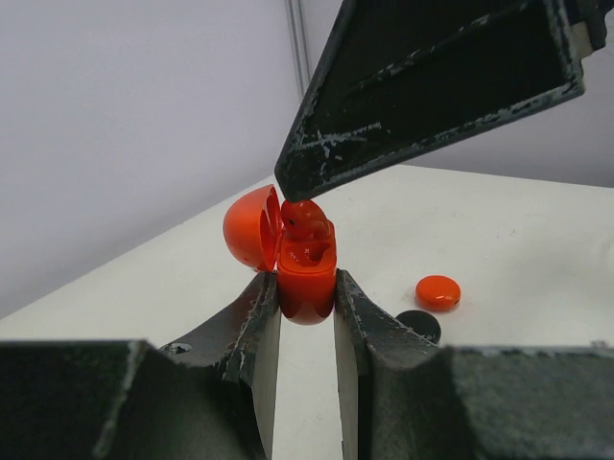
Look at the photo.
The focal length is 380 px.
Input: Width across the red disc at pixel <437, 292>, please. (in cm)
Output: 4.7 centimeters
Input: How far off is the red earbud at pixel <303, 218> from whoever took this picture, in cm?
Output: 13.9 centimeters
